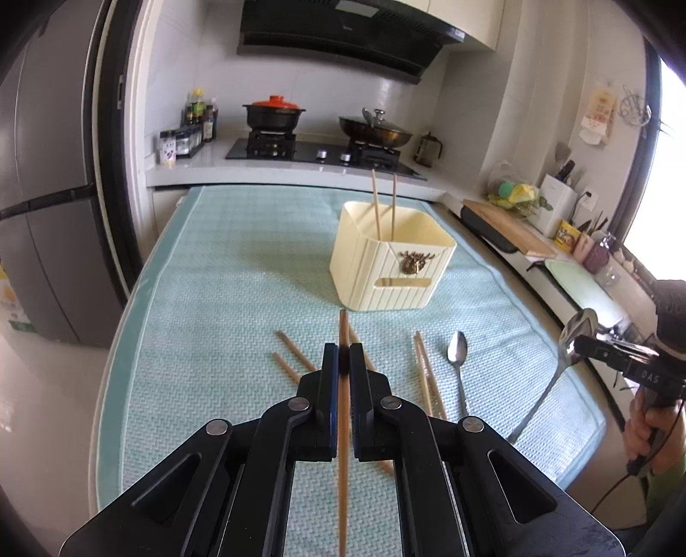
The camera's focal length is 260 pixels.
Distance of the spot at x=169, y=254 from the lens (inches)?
about 16.4 inches
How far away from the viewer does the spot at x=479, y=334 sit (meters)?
about 0.417 meters
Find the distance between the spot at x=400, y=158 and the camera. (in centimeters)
about 127.9 centimeters
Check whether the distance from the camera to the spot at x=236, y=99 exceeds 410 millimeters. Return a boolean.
true
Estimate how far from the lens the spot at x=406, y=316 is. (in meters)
about 0.415 meters
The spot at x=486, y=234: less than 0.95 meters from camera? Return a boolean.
true
